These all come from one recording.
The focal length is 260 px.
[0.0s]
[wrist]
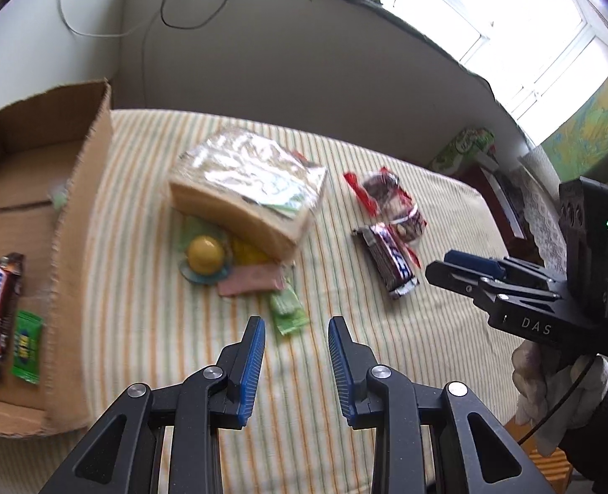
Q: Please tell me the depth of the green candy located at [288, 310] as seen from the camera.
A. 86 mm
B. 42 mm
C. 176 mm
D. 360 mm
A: C
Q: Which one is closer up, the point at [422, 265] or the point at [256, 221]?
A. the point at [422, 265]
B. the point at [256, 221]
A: B
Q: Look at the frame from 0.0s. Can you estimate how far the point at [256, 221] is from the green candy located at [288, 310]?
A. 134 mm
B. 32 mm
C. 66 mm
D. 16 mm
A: C
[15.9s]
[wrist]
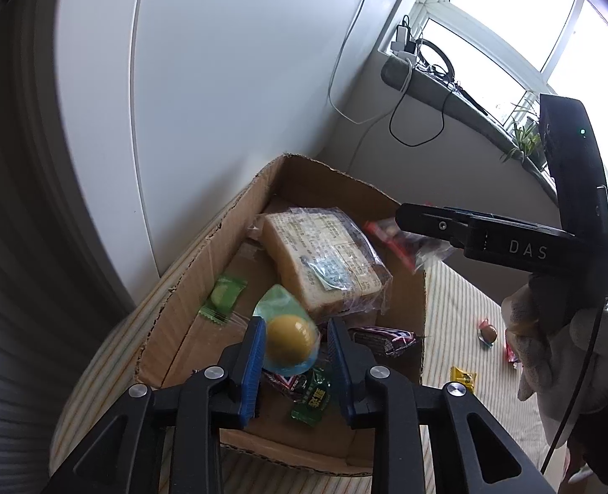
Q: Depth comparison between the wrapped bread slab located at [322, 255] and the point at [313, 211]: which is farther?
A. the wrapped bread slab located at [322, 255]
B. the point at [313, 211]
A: B
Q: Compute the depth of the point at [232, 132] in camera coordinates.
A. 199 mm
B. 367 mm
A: A
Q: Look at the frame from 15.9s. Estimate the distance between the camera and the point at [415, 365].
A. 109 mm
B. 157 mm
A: B
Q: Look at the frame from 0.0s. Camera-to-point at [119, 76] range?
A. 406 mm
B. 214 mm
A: A
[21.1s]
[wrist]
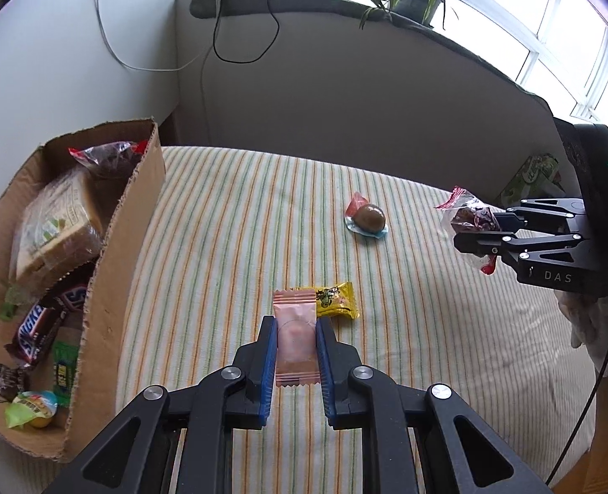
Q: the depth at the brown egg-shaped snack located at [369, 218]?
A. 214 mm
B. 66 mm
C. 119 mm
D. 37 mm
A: A
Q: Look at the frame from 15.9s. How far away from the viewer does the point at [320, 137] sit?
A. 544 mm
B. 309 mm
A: A
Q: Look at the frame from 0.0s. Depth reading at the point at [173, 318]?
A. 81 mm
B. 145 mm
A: B
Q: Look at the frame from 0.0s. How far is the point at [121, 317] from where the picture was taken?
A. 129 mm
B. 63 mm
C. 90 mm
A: A
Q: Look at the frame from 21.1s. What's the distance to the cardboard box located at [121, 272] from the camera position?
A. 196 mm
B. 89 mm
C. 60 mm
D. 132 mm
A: D
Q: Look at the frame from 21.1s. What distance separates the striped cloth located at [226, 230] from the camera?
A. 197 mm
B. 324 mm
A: A
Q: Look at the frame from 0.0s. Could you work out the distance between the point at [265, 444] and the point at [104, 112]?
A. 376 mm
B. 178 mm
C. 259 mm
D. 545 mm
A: C
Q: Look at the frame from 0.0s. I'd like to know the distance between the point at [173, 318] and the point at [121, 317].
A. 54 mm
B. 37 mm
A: B
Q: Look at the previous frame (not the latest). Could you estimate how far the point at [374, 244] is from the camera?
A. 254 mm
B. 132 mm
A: A
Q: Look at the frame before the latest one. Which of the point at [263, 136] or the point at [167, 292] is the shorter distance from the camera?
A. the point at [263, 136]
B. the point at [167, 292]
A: B
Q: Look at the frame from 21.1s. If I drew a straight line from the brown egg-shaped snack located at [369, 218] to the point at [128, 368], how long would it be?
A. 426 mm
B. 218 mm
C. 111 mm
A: B
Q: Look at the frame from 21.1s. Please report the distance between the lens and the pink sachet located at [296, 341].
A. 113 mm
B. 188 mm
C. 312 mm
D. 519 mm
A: A
